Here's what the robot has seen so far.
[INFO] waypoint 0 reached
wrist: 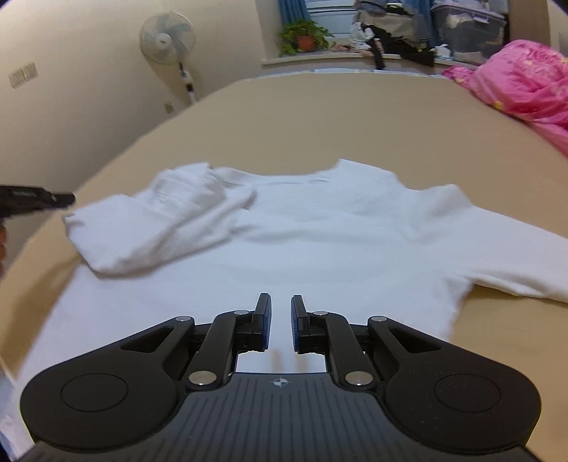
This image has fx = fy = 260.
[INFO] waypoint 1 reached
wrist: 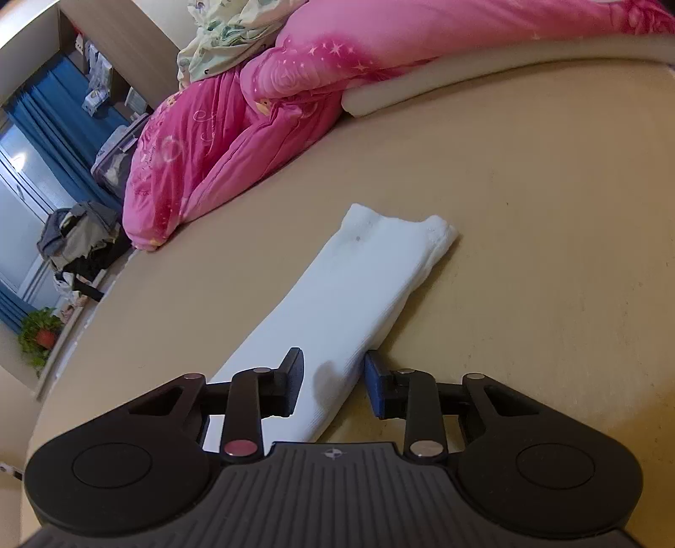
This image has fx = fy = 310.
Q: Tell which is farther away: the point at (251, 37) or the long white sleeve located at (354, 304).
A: The point at (251, 37)
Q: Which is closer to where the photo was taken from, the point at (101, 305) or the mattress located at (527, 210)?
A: The mattress located at (527, 210)
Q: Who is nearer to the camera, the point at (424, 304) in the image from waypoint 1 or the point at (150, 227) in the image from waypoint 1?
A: The point at (424, 304) in the image from waypoint 1
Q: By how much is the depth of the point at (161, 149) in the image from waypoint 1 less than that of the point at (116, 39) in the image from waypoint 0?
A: 52.6 cm
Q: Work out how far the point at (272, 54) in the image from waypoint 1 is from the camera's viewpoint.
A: 45.9 cm
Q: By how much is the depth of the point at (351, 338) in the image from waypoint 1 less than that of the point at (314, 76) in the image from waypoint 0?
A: 96.4 cm
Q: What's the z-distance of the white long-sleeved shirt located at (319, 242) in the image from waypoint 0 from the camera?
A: 29.4 cm
